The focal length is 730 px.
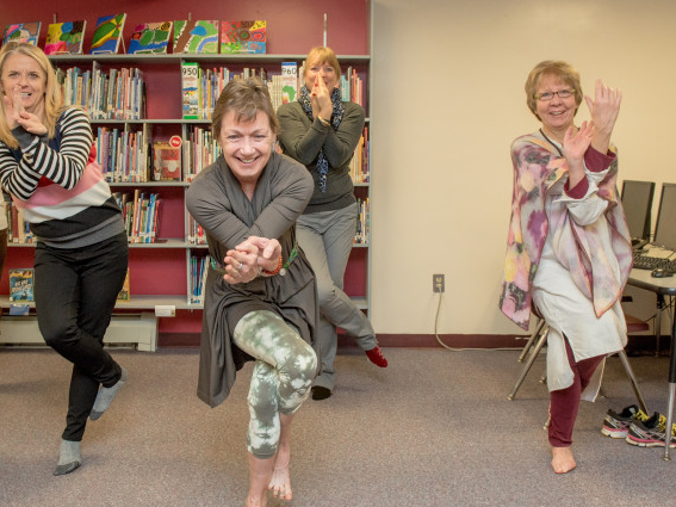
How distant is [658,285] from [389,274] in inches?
83.7

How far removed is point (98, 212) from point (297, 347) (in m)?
1.08

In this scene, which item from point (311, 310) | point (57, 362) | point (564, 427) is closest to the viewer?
point (311, 310)

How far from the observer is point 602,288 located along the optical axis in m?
2.76

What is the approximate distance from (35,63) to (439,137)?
2.88 m

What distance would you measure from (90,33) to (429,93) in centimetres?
228

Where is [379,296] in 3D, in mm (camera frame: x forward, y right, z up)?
(4904, 278, -289)

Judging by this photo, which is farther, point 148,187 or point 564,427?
point 148,187

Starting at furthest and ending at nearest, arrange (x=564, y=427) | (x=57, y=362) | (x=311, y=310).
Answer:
(x=57, y=362) > (x=564, y=427) > (x=311, y=310)

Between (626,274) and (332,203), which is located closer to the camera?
(626,274)

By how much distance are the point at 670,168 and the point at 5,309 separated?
177 inches

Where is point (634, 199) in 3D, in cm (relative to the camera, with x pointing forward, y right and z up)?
(432, 171, 31)

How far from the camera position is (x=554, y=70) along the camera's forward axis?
9.60 feet

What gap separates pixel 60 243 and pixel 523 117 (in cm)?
330

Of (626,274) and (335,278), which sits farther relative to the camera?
(335,278)

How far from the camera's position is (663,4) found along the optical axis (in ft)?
15.9

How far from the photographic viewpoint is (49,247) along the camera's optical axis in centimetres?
263

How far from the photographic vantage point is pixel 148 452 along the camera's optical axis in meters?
2.88

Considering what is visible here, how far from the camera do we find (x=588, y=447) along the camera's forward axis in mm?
3061

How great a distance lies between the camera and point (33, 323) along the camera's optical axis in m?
4.63

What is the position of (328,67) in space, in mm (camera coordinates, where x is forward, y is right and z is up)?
(3498, -47, 894)

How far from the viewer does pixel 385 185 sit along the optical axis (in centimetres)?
485

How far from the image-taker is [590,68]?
16.0 feet
